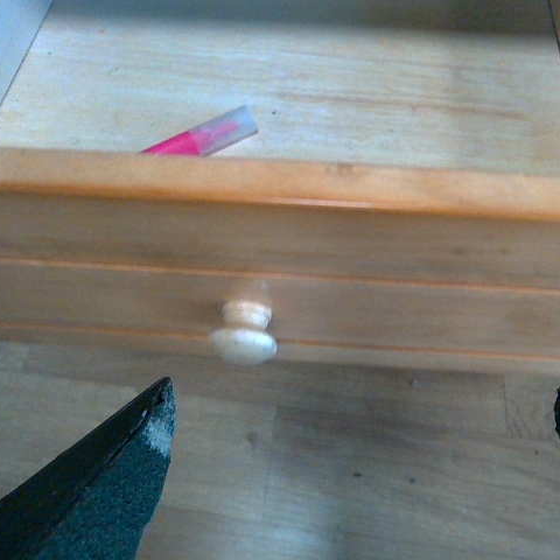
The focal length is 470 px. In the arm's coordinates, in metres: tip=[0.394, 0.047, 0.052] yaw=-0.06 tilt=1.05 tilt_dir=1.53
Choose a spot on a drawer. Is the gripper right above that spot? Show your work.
Drawer: pixel (331, 187)
Where the gripper would land: (337, 513)
Error right in the image ≈ -0.005 m
Error up in the image ≈ 0.044 m
Image right, in the arm's axes = (cos(yaw), sin(yaw)) = (cos(-0.06), sin(-0.06)) = (0.998, -0.060)
Image up, in the arm's axes = (-sin(yaw), cos(yaw)) = (0.060, 0.998)
Move = error right × image right + error up × image up = -0.005 × (0.998, -0.060) + 0.044 × (0.060, 0.998) = (-0.002, 0.044) m
New position = tip + move = (0.394, 0.047) + (-0.002, 0.044) = (0.392, 0.091) m
Length of the move = √((-0.002)² + 0.044²) = 0.044 m
Lined up (within 0.02 m)? 0.044 ≥ 0.02, so no
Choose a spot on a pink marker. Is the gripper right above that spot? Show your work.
Pink marker: pixel (198, 135)
Where the gripper would land: (337, 513)
Error right in the image ≈ -0.075 m
Error up in the image ≈ 0.160 m
Image right, in the arm's axes = (cos(yaw), sin(yaw)) = (cos(-0.06), sin(-0.06)) = (0.998, -0.060)
Image up, in the arm's axes = (-sin(yaw), cos(yaw)) = (0.060, 0.998)
Move = error right × image right + error up × image up = -0.075 × (0.998, -0.060) + 0.160 × (0.060, 0.998) = (-0.065, 0.164) m
New position = tip + move = (0.394, 0.047) + (-0.065, 0.164) = (0.329, 0.211) m
Length of the move = √((-0.065)² + 0.164²) = 0.176 m
Lined up (within 0.02 m)? 0.176 ≥ 0.02, so no
